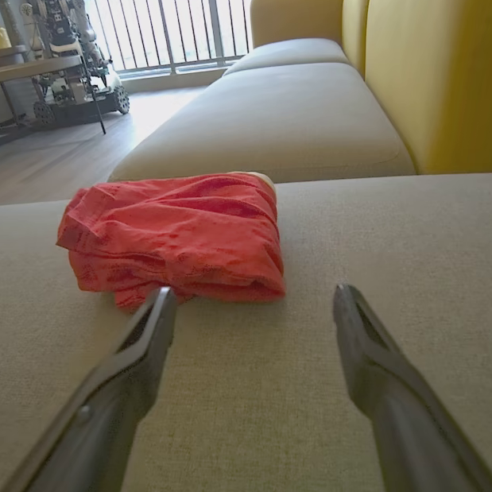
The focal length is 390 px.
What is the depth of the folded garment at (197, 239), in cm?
27.0
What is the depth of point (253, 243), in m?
0.258
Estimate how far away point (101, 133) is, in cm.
256.9
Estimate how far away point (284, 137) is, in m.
0.704
